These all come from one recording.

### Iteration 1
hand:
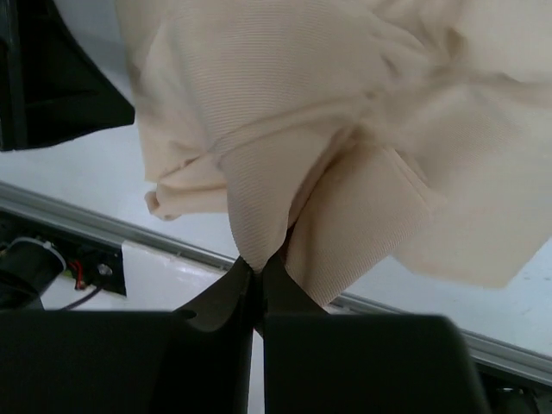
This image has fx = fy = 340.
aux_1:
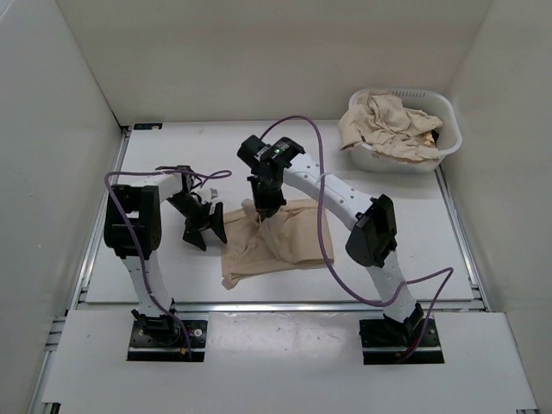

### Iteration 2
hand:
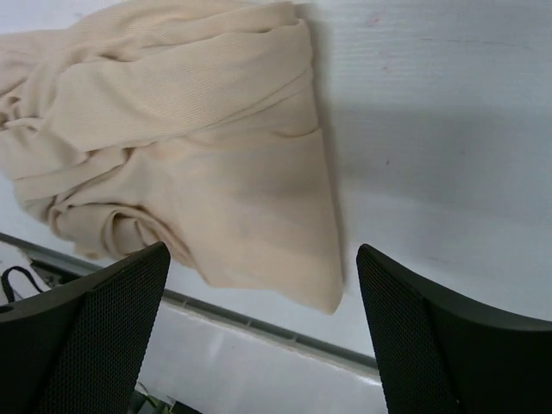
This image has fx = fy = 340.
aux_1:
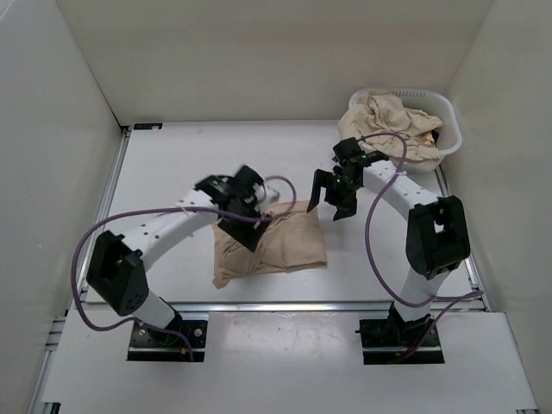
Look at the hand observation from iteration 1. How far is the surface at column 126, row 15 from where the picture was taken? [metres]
0.222 m.

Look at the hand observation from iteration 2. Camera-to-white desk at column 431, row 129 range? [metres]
0.168 m.

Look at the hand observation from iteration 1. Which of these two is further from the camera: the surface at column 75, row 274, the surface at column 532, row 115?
The surface at column 75, row 274.

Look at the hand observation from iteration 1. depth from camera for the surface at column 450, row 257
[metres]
0.304 m.

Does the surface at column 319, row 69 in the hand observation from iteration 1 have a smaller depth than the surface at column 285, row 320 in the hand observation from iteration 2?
Yes.

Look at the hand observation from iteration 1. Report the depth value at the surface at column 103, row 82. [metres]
0.199 m.

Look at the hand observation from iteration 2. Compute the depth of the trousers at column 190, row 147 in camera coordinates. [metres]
0.227 m.

